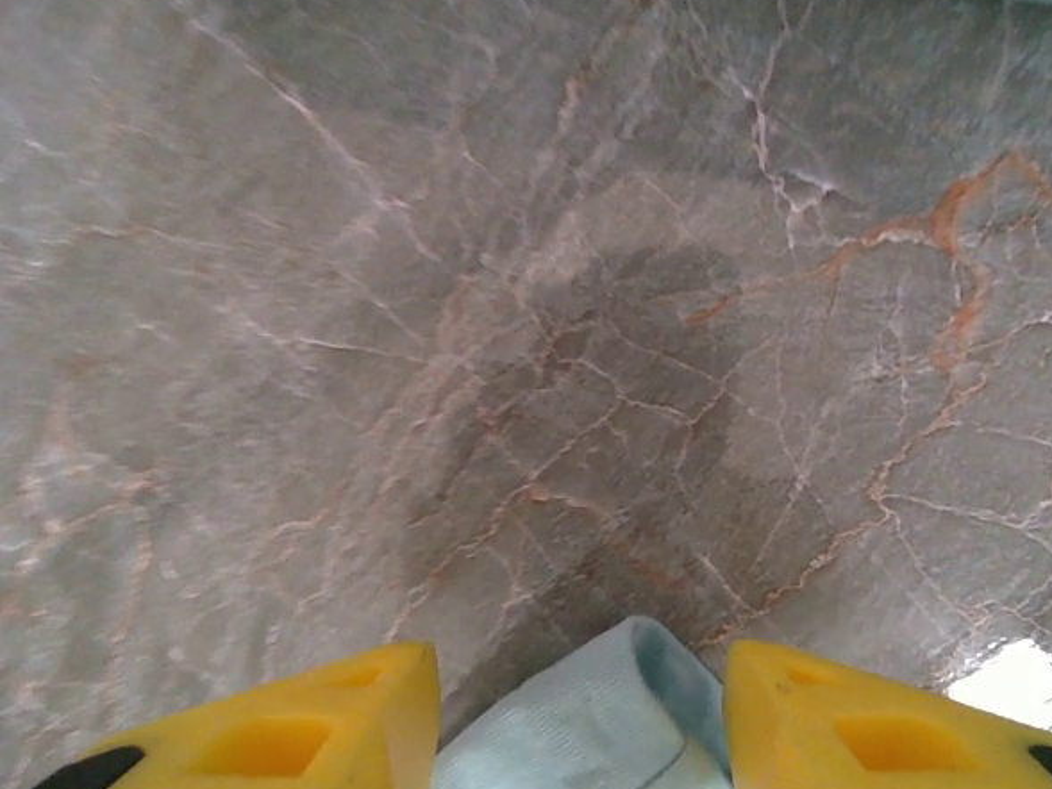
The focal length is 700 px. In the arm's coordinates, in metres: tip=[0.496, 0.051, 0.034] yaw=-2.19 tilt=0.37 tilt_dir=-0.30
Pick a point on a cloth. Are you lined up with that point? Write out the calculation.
Cloth: at (604, 750)
Going straight down, the gripper lands at: (588, 647)
Gap right in the image ~ 0.003 m
Gap up in the image ~ -0.014 m
Image right, in the arm's axes = (cos(yaw), sin(yaw)) = (cos(-2.19), sin(-2.19)) = (-0.580, -0.814)
Image up, in the arm's axes = (-sin(yaw), cos(yaw)) = (0.814, -0.580)
Move = gap right * image right + gap up * image up = 0.003 * (-0.580, -0.814) + (-0.014) * (0.814, -0.580) = (-0.013, 0.006) m
Goal = tip + move = (0.496, 0.051) + (-0.013, 0.006) = (0.483, 0.057) m
Distance to move = sqrt((-0.013)**2 + 0.006**2) = 0.014 m
Lined up (within 0.02 m)? 0.014 < 0.02, so yes
